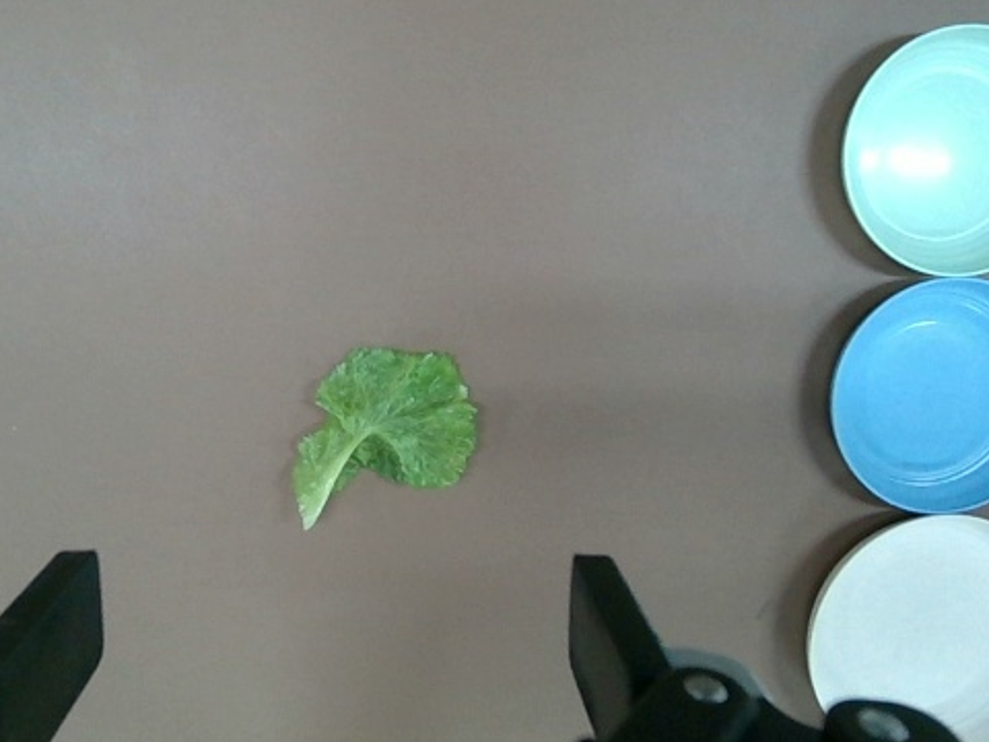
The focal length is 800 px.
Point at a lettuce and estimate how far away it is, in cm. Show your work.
Location: (392, 425)
Opposite edges: (298, 449), (469, 397)
Apparent span = √((469 − 298)² + (449 − 397)²) = 179 px
Actual span ≈ 14.6 cm
Depth = focal length × actual span / apparent span = 800 × 14.6 / 179 = 65.3 cm
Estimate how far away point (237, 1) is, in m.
0.615
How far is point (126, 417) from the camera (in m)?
0.645
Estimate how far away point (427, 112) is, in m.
0.631
